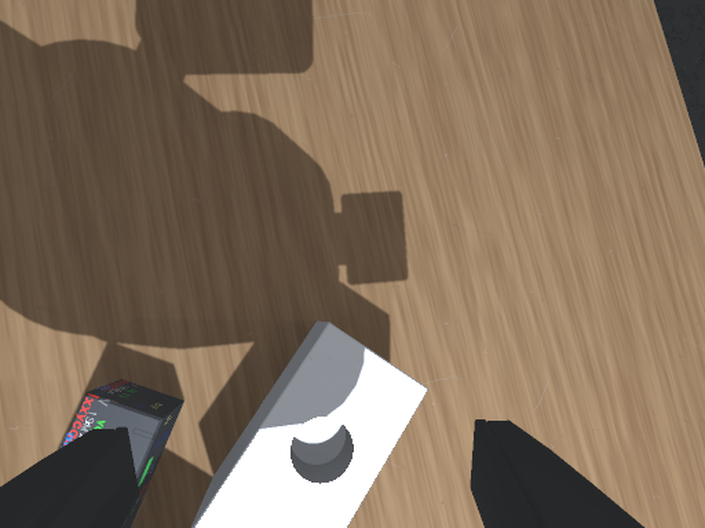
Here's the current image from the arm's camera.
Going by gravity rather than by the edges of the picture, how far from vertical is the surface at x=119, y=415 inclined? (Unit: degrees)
89
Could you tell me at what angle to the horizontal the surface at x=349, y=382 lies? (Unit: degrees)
0
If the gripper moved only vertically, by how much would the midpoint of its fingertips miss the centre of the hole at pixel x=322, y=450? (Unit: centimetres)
1.6
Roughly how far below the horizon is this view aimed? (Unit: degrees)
78
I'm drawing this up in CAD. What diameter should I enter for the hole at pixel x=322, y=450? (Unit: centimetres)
2.1
